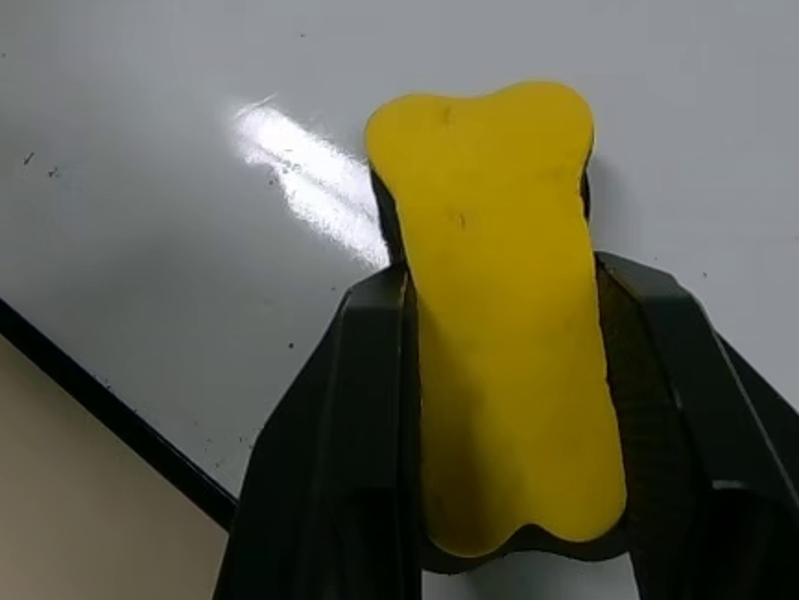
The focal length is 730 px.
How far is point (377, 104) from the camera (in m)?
0.137
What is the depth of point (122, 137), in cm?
14.1
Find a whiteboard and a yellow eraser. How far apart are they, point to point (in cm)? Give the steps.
Whiteboard: at (115, 106), depth ≈ 14.4 cm
Yellow eraser: at (480, 174), depth ≈ 10.6 cm
Gap across the image ≈ 7.1 cm
Depth gap = 14.4 − 10.6 = 3.8 cm
Distance = √(gap across the image² + depth gap²) = √(7.1² + 3.8²) = 8.1 cm
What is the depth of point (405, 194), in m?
0.105
